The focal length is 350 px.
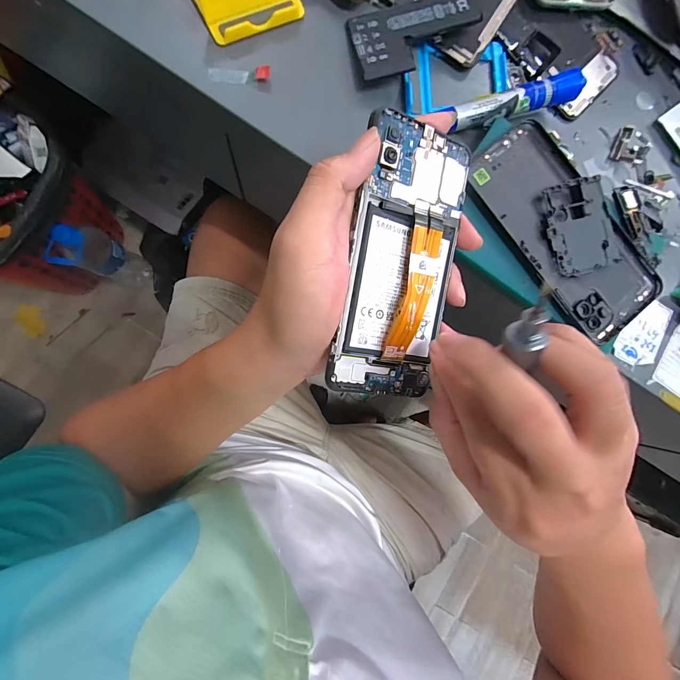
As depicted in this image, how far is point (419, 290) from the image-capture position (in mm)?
204

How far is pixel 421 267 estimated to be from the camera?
204 millimetres

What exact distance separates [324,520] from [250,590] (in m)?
0.13

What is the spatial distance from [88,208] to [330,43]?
68.9 cm

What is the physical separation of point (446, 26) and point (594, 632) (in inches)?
17.64

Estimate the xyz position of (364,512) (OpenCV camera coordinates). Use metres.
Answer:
(0.028, 0.202, 0.405)

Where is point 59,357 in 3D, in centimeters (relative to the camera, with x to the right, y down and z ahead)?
(-70.7, 4.4, 87.5)

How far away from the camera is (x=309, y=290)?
0.17m

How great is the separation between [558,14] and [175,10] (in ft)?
0.99

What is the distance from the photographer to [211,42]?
0.819ft

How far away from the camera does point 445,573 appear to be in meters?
0.96

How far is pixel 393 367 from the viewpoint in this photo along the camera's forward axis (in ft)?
0.71

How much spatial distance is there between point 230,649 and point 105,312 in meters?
0.93

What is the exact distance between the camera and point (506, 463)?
0.547 feet

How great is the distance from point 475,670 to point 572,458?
1140mm

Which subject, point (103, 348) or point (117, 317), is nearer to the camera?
point (103, 348)

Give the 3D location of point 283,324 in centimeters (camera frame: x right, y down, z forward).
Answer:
(-2.9, -0.8, 17.5)

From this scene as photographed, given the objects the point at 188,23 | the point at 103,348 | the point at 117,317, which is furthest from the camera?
the point at 117,317

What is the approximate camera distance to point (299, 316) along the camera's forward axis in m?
0.17

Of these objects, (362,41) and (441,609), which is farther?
(441,609)

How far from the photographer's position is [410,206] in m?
0.20

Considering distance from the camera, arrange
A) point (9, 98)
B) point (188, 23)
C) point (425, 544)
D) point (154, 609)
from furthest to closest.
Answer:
point (9, 98) → point (425, 544) → point (188, 23) → point (154, 609)
